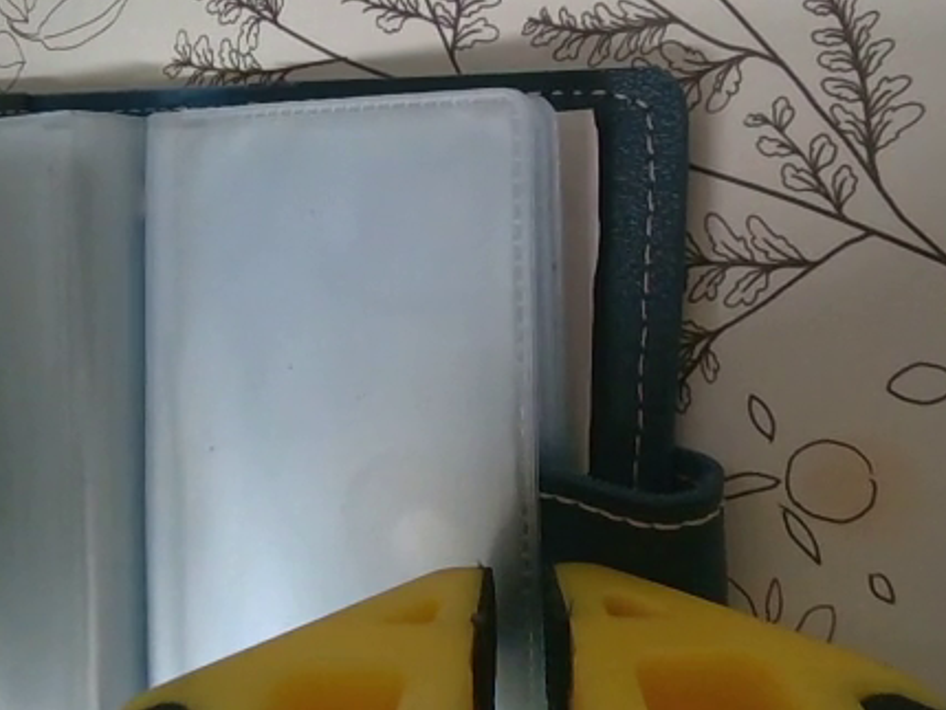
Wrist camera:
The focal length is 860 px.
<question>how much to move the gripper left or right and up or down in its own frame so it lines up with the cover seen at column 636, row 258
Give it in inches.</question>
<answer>Move 0.5 in right and 1.4 in up.</answer>
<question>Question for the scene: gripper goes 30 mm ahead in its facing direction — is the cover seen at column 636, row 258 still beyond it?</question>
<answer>No.</answer>
